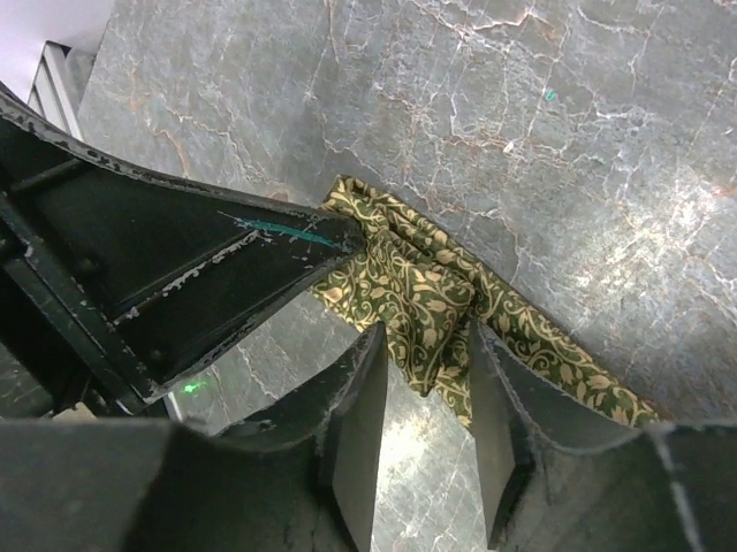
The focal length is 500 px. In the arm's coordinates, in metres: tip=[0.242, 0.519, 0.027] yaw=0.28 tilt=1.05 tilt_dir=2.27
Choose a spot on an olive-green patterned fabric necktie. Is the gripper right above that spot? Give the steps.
Olive-green patterned fabric necktie: pixel (416, 284)
Going straight down, the gripper lands at: (427, 333)
Error right in the image ≈ -0.004 m
Error up in the image ≈ 0.015 m
Image right, in the arm's axes = (cos(yaw), sin(yaw)) = (cos(0.28), sin(0.28)) = (0.961, 0.276)
Image up, in the arm's axes = (-sin(yaw), cos(yaw)) = (-0.276, 0.961)
Move = error right × image right + error up × image up = -0.004 × (0.961, 0.276) + 0.015 × (-0.276, 0.961) = (-0.008, 0.013) m
New position = tip + move = (0.242, 0.519) + (-0.008, 0.013) = (0.234, 0.532) m
Distance to move = √((-0.008)² + 0.013²) = 0.015 m
Lined up (within 0.02 m)? 0.015 < 0.02, so yes
